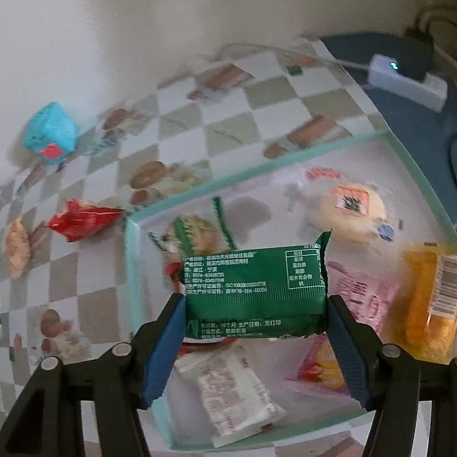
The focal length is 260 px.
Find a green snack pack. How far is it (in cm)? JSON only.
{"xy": [255, 291], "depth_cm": 11.6}
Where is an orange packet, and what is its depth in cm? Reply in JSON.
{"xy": [435, 304], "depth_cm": 15.0}
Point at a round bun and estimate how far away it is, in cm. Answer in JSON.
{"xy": [352, 209], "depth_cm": 19.5}
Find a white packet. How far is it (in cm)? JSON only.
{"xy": [234, 392], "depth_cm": 17.8}
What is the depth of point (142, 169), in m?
0.32
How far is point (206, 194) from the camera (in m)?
0.26
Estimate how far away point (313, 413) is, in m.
0.18
